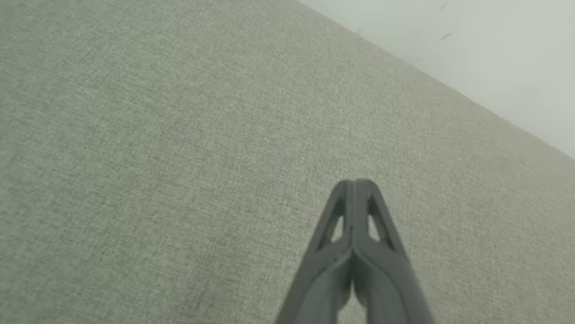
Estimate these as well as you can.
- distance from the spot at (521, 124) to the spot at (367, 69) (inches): 18.0
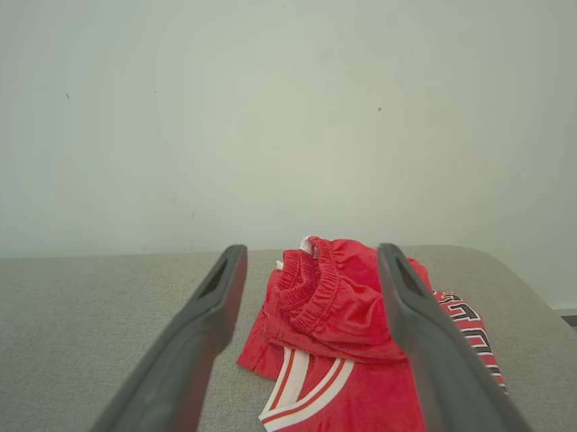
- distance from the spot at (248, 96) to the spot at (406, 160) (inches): 12.7
